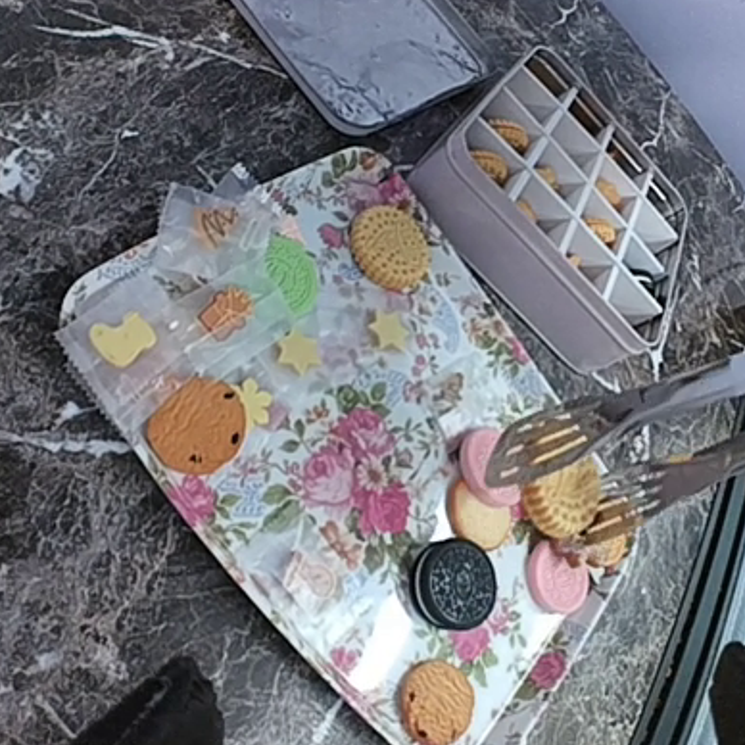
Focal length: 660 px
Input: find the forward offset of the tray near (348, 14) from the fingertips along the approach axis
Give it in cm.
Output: 41.4 centimetres.
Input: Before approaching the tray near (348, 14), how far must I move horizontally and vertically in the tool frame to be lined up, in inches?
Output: Left 3.1 inches, up 5.1 inches.
